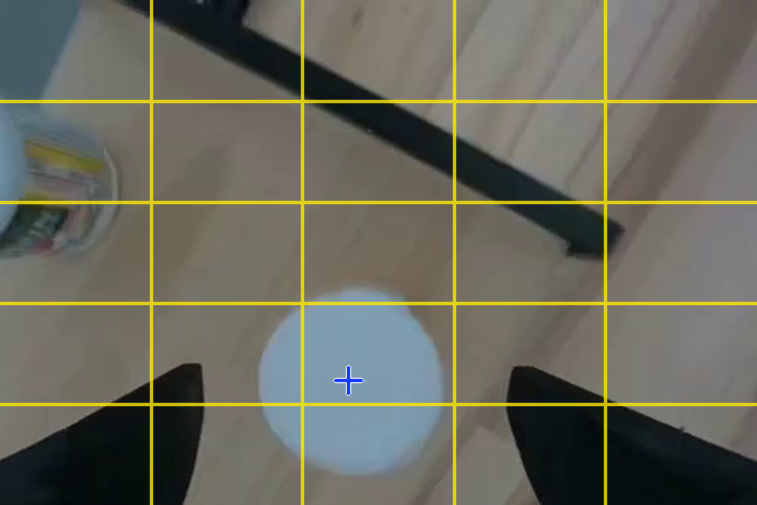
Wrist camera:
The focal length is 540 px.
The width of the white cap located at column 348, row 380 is 5 cm.
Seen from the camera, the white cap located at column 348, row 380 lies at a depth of 13 cm.
